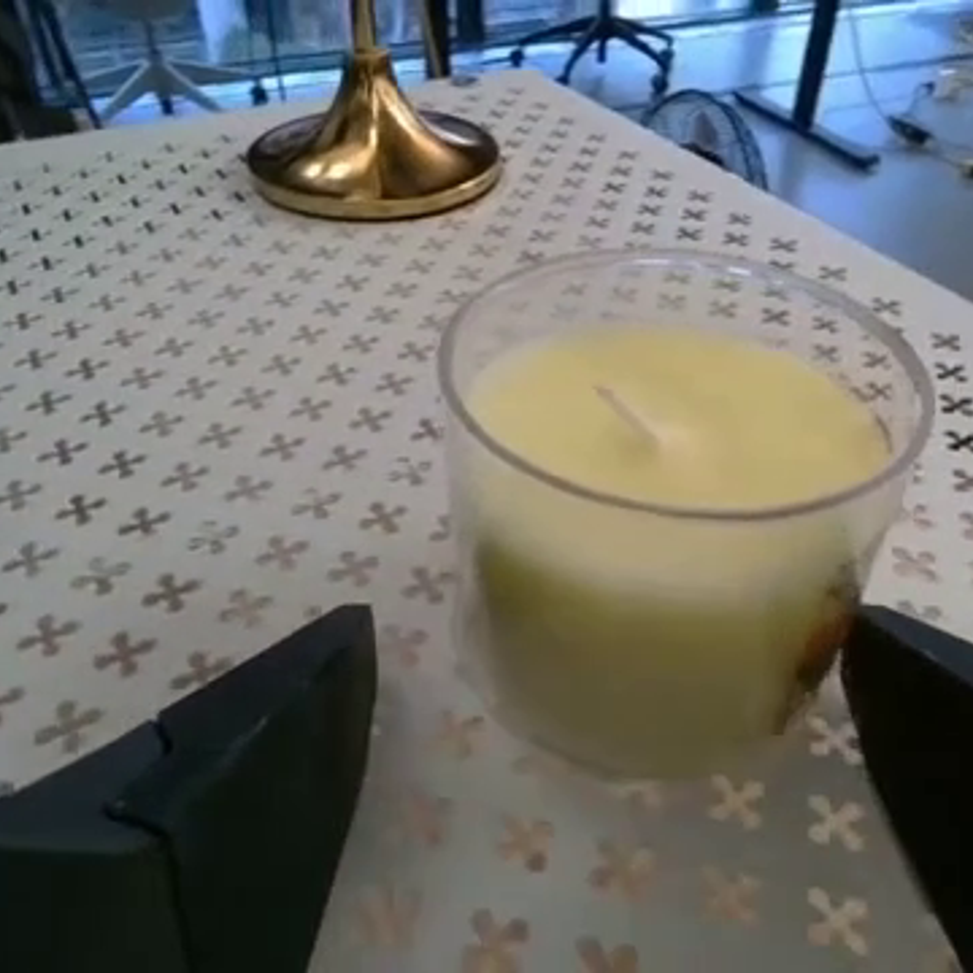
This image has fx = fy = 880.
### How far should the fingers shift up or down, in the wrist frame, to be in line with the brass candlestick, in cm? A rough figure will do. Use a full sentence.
In the gripper's own frame, the brass candlestick's up/down displacement from the approach line is 6 centimetres up.

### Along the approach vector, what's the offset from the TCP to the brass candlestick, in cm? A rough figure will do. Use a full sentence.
Along where the gripper points, the separation between its tips and the brass candlestick is 13 centimetres.

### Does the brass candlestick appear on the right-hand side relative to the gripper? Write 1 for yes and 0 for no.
0

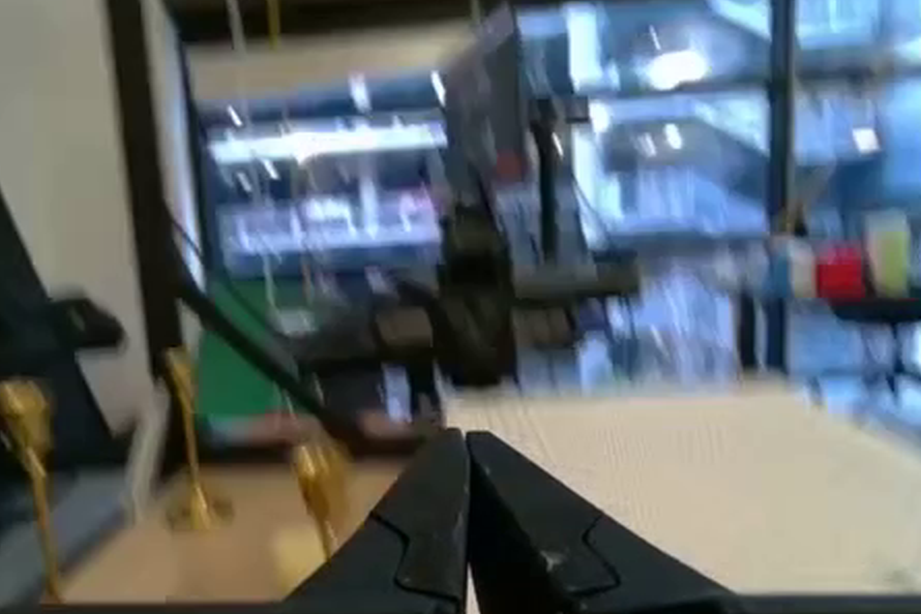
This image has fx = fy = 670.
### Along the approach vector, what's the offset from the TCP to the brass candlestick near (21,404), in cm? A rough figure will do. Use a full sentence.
Along where the gripper points, the separation between its tips and the brass candlestick near (21,404) is 26 centimetres.

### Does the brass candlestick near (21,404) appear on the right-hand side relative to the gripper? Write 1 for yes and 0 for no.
0

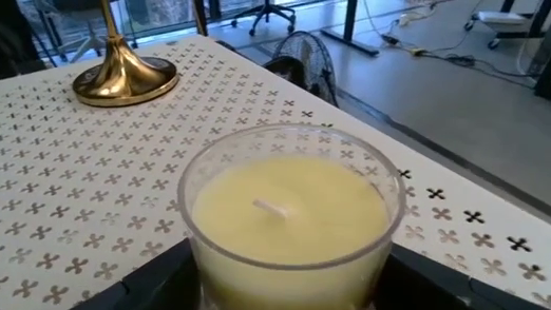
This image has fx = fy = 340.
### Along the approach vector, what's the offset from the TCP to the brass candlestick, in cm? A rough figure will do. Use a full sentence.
Along where the gripper points, the separation between its tips and the brass candlestick is 12 centimetres.

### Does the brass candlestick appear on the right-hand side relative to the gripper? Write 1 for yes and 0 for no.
0

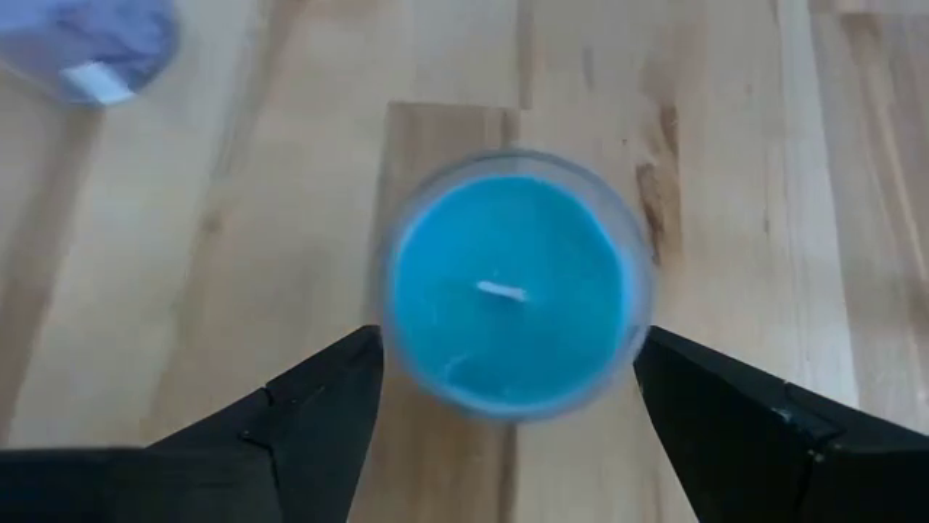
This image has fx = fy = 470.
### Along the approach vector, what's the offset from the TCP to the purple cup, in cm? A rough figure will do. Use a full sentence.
Along where the gripper points, the separation between its tips and the purple cup is 4 centimetres.

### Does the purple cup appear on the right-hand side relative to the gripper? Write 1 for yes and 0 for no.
0

